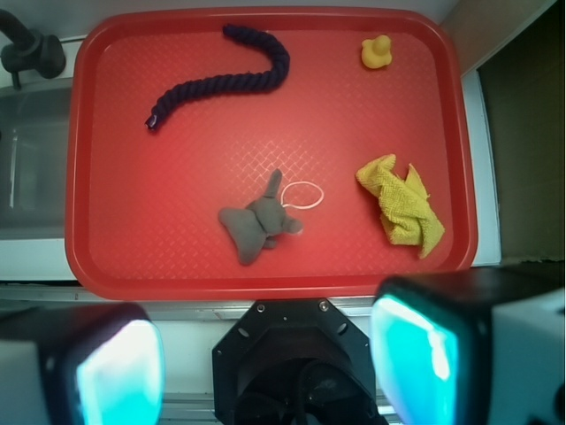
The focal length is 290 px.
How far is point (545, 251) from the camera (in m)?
0.243
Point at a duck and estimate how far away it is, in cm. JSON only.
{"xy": [377, 51], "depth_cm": 28.6}
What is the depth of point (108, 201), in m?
0.283
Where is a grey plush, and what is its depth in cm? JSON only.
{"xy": [259, 227], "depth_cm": 26.6}
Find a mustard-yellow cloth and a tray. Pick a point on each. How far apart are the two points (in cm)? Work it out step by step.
Mustard-yellow cloth: at (401, 203), depth ~ 26.7 cm
Tray: at (264, 282), depth ~ 27.5 cm
Offset across the image ~ 14.7 cm
Depth offset = 27.5 - 26.7 = 0.8 cm
Straight-line distance = sqrt(offset across the image**2 + depth offset**2) = sqrt(14.7**2 + 0.8**2) = 14.7 cm
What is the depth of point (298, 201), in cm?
28.8
